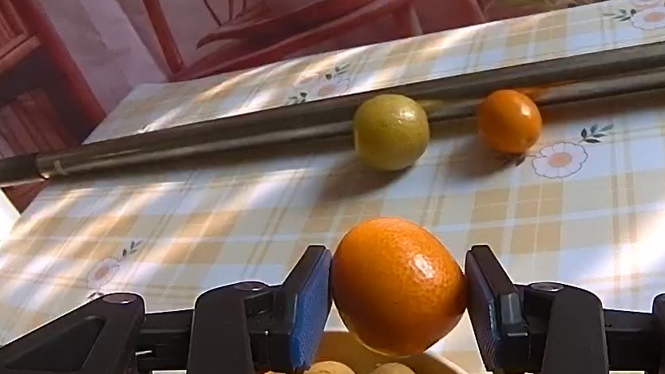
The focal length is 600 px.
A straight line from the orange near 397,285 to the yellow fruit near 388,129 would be 0.228 m long.
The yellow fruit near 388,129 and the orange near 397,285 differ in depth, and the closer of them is the orange.
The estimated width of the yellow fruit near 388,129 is 0.045 m.
